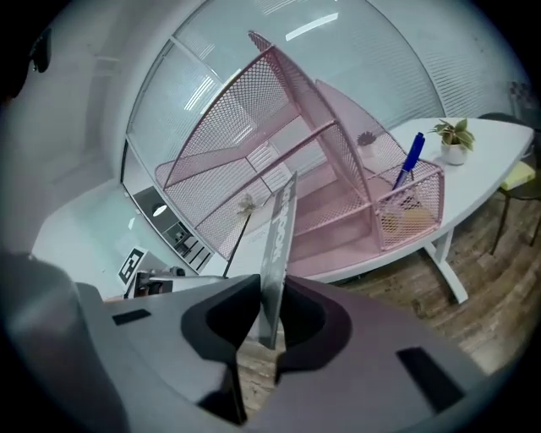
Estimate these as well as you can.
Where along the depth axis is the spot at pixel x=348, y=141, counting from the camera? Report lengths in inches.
Roughly 3.3 inches from the viewpoint.
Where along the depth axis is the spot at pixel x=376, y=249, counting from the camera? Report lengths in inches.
Roughly 5.3 inches from the viewpoint.
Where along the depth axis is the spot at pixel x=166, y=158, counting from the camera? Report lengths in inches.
Roughly 33.0 inches from the viewpoint.
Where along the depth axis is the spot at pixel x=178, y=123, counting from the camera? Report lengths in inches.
Roughly 26.6 inches from the viewpoint.
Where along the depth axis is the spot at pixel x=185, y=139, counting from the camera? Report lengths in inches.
Roughly 28.7 inches from the viewpoint.
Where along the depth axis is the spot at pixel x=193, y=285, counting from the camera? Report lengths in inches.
Roughly 4.5 inches from the viewpoint.
